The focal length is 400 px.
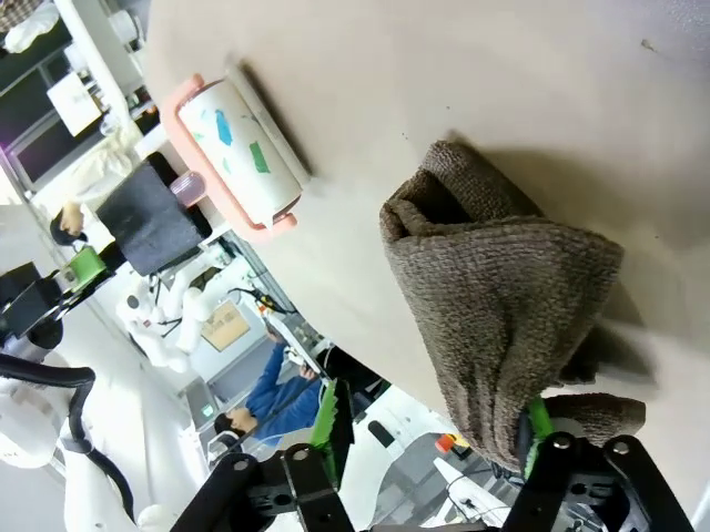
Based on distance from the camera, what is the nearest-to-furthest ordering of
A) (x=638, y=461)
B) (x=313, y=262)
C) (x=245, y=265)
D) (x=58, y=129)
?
(x=638, y=461) → (x=313, y=262) → (x=245, y=265) → (x=58, y=129)

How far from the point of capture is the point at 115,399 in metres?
3.459

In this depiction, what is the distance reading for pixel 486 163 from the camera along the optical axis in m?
0.149

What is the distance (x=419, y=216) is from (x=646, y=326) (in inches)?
4.06

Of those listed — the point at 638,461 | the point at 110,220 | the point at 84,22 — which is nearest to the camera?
the point at 638,461

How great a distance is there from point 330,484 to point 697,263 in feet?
0.419

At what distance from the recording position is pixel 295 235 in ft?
1.479

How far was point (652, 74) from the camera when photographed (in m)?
0.074

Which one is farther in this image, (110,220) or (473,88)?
(110,220)

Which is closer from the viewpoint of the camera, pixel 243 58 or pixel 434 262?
pixel 434 262

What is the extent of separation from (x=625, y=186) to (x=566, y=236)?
0.127 feet

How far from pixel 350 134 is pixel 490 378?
157mm

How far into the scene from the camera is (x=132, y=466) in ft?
9.341

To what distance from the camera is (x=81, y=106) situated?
356.0cm

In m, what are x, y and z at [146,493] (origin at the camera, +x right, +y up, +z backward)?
(-1.667, -1.775, -2.713)

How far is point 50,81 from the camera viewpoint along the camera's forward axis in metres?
3.774

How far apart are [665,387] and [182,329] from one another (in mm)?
2220

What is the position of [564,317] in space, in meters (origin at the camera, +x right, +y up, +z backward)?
(0.060, -0.011, -0.102)

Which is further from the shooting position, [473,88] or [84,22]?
[84,22]

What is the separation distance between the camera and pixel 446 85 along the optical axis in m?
0.140

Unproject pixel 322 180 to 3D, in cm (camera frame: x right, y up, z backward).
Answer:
(-2.0, 7.3, -29.4)

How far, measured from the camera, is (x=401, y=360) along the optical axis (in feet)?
1.477

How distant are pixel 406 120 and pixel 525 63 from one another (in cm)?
7.3
